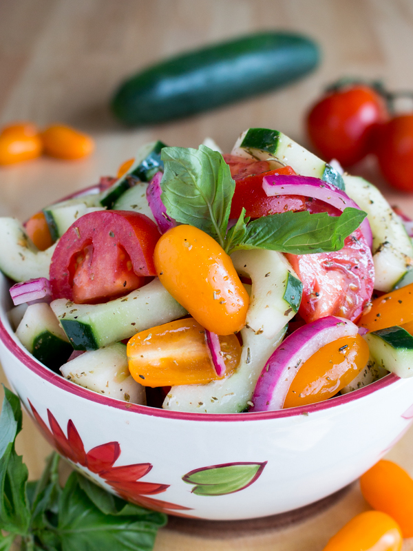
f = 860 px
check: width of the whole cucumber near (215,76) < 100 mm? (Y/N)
Y
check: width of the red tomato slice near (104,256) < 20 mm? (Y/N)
N
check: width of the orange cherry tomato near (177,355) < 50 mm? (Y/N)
Y
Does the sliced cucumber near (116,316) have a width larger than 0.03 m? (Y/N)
N
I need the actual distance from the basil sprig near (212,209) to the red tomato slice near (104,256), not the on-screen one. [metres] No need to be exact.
0.04 m
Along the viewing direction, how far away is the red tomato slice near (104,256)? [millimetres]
301 mm
